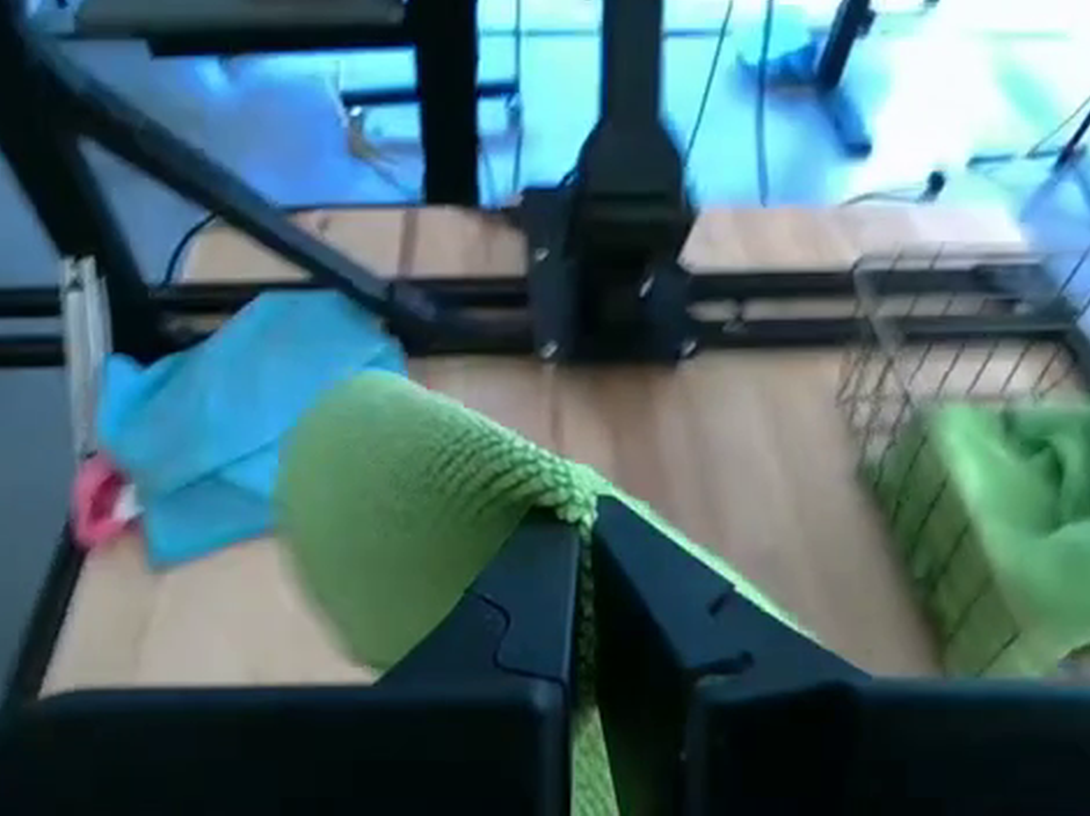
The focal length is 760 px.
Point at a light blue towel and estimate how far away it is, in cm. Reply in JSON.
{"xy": [200, 411], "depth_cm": 49.8}
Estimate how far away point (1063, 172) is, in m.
2.26
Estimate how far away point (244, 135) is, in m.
2.23
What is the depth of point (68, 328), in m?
0.51
